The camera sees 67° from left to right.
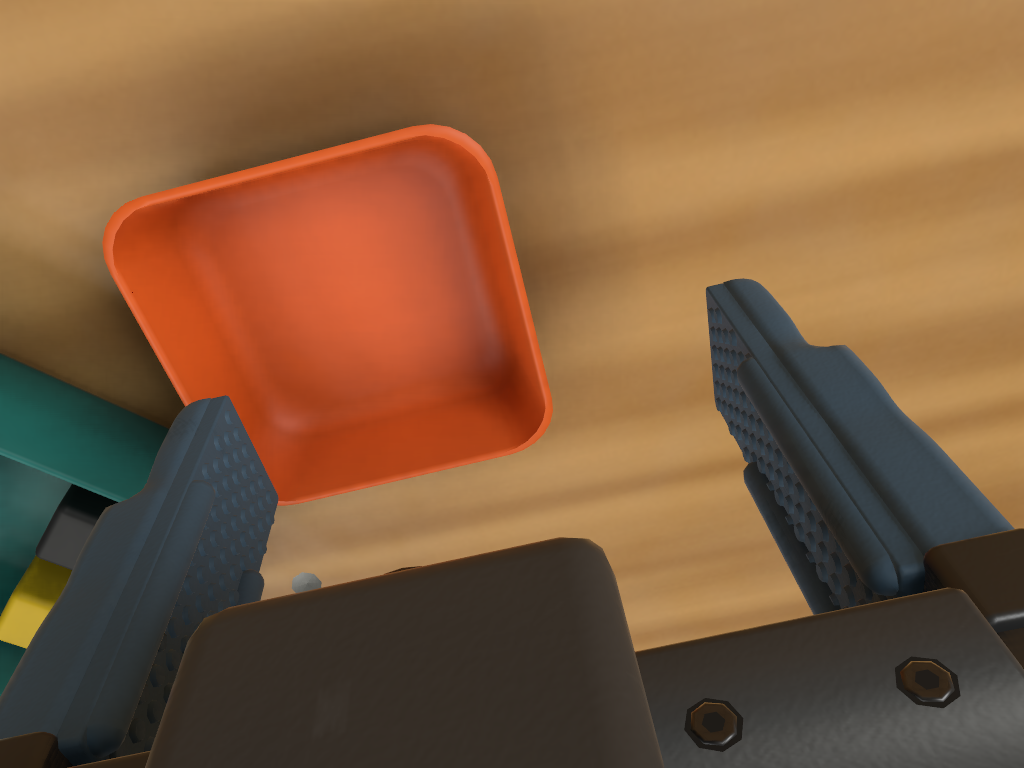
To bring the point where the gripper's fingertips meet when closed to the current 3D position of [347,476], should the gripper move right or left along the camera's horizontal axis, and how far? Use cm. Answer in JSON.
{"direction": "left", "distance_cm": 4.9}

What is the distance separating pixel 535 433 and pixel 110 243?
0.443 ft

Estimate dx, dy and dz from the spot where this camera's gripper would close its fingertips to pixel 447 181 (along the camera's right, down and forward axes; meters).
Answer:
(-0.013, -0.065, 0.079)

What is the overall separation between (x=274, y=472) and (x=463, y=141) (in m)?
0.133

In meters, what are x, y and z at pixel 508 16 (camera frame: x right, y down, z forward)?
(-0.001, -0.103, 0.218)

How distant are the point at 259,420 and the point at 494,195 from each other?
12.1 centimetres

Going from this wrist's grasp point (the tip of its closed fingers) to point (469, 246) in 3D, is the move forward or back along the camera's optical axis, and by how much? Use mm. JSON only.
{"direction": "forward", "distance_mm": 91}

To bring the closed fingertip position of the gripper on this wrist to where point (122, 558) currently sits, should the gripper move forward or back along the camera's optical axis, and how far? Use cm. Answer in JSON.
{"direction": "back", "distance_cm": 4.3}

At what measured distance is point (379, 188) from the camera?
0.238 m

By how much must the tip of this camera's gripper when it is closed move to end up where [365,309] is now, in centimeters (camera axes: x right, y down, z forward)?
(-4.2, -2.8, 10.1)

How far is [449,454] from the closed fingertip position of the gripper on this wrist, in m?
0.104

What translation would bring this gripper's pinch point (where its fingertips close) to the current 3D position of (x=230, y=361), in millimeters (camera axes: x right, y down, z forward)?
(-87, -10, 100)

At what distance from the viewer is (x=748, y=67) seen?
0.755 ft

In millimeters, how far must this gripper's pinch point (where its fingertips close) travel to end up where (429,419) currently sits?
116

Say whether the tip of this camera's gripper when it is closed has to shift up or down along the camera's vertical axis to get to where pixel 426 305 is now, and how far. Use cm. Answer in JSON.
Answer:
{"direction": "up", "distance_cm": 2.9}

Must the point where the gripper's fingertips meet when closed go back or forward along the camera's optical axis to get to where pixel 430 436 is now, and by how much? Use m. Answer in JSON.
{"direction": "forward", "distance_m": 0.108}

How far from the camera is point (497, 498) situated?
311mm

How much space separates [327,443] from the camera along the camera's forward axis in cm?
27.4

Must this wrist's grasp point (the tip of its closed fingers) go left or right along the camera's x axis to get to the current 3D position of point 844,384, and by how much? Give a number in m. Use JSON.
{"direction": "right", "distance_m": 0.055}

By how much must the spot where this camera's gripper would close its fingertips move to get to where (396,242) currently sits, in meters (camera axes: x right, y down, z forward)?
(-0.030, -0.048, 0.089)
